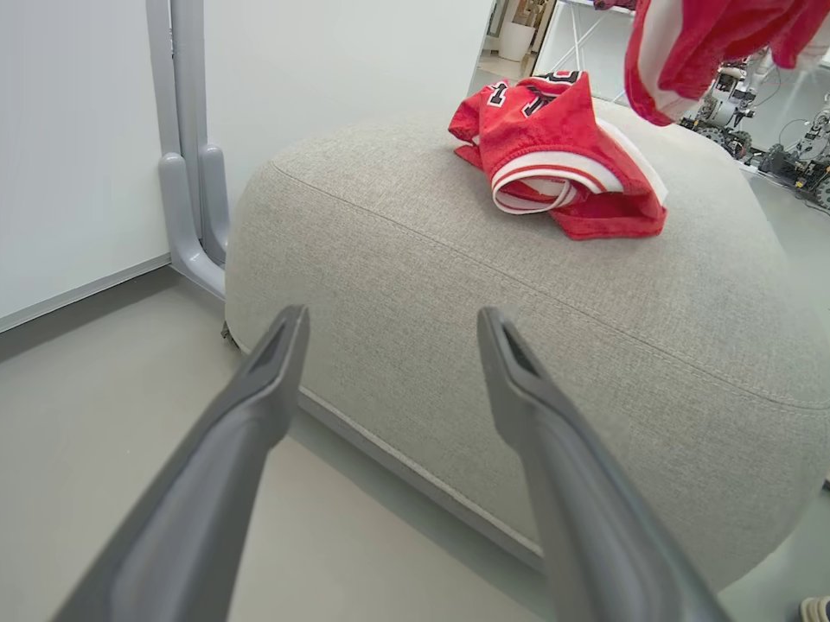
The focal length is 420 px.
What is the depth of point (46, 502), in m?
0.419
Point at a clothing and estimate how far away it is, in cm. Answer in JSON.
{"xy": [562, 165], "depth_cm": 29.9}
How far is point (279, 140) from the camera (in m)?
0.764
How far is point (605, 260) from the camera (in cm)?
31.9
